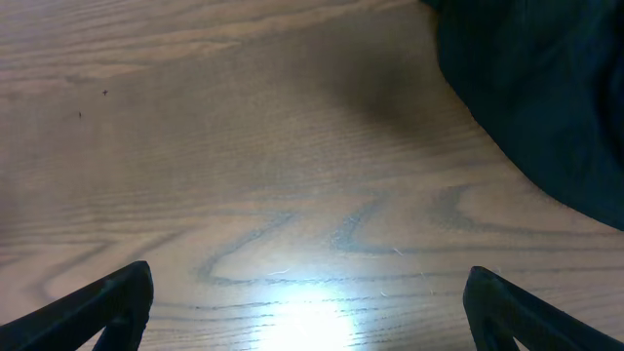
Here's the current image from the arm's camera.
As seen by the hand camera, should the hand move up or down to line up on the black garment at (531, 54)?
up

How far is it, along the gripper's heading, from the fingertips to the black garment (centimeters)? Leave out the unit.
20.1

Does the end effector have to travel left to line up with the black garment? Yes or no?
No

